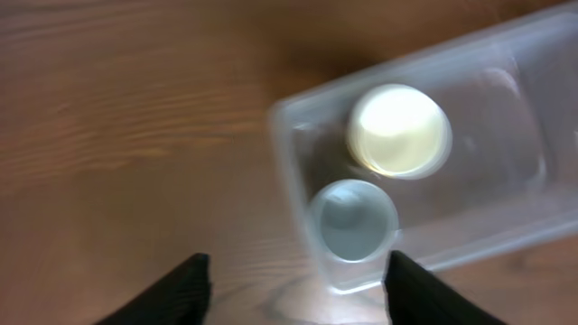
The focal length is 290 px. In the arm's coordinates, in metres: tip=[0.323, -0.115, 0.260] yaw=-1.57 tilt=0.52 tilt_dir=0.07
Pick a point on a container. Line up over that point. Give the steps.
Container: at (492, 206)
Going straight down, the gripper lands at: (298, 203)
Offset right in the picture ≈ 0.235 m
Offset up in the picture ≈ 0.000 m
Picture right, in the arm's axes = (cos(yaw), sin(yaw)) = (cos(-1.57), sin(-1.57)) = (0.001, -1.000)
Picture up, in the arm's axes = (-sin(yaw), cos(yaw)) = (1.000, 0.001)
Move = offset right × picture right + offset up × picture up = 0.235 × (0.001, -1.000) + 0.000 × (1.000, 0.001) = (0.000, -0.235) m
Goal = tip + move = (0.323, -0.115) + (0.000, -0.235) = (0.323, -0.350) m
Distance to move = √(0.000² + (-0.235)²) = 0.235 m
Lined up before moving (within 0.02 m)? 0.235 ≥ 0.02, so no
